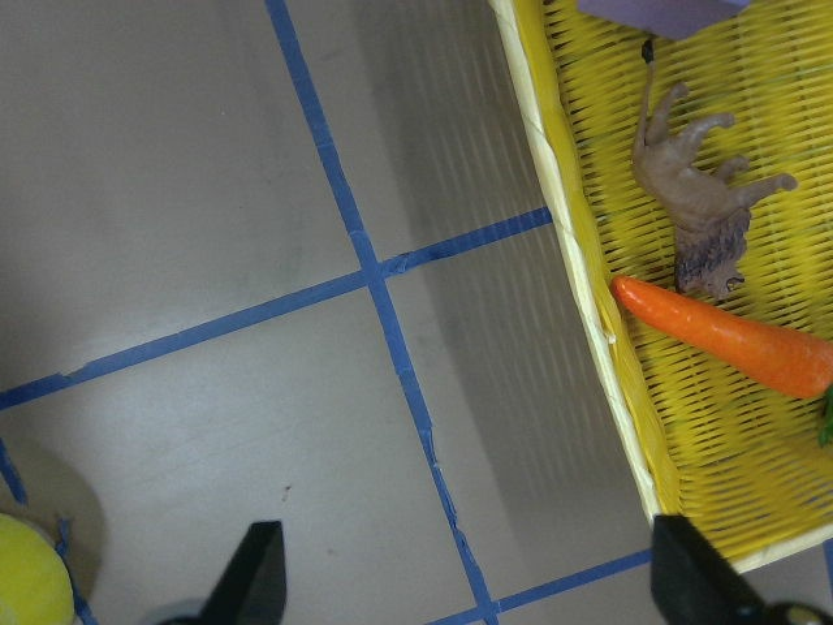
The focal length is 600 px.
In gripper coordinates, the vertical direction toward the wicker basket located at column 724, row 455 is down.
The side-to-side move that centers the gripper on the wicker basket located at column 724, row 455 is 17.3cm right.
